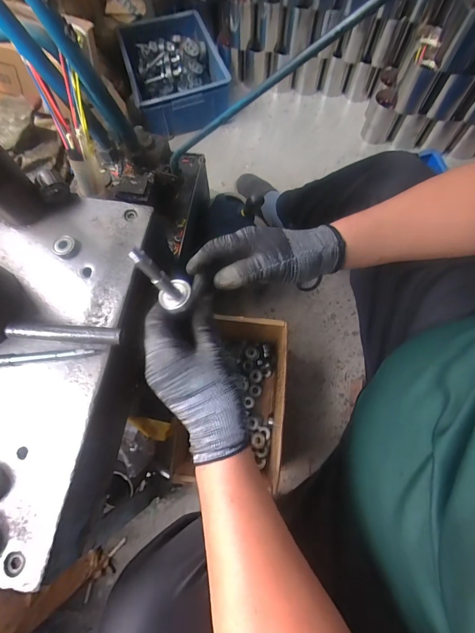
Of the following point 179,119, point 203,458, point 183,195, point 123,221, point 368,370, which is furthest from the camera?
point 179,119

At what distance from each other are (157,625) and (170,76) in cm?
124.4

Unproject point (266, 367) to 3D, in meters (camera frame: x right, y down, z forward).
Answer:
(0.068, 0.115, 0.776)

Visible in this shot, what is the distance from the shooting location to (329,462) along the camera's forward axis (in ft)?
1.496

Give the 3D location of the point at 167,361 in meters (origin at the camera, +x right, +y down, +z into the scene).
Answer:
(-0.063, 0.039, 0.294)

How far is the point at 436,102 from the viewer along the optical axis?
0.870m

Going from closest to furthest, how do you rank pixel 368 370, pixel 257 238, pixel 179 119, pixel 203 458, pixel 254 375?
pixel 203 458 < pixel 257 238 < pixel 368 370 < pixel 254 375 < pixel 179 119

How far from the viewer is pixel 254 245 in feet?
1.162

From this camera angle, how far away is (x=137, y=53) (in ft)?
3.132

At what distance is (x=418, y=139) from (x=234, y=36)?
0.658 meters

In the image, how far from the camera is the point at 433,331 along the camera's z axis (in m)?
0.403

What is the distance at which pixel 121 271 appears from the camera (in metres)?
0.437

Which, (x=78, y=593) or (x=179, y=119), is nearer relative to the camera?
(x=78, y=593)

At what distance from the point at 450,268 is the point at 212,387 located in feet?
1.146

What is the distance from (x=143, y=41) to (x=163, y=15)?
0.157 m

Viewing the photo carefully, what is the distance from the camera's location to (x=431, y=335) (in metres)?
0.397

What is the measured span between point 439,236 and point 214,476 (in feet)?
1.171

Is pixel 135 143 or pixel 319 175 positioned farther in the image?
pixel 319 175

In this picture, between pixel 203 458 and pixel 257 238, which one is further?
pixel 257 238

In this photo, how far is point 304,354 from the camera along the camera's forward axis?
83.8 cm

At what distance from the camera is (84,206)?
1.532 ft

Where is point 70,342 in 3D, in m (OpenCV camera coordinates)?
(-0.203, 0.030, 0.395)

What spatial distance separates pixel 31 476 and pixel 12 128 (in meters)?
0.567
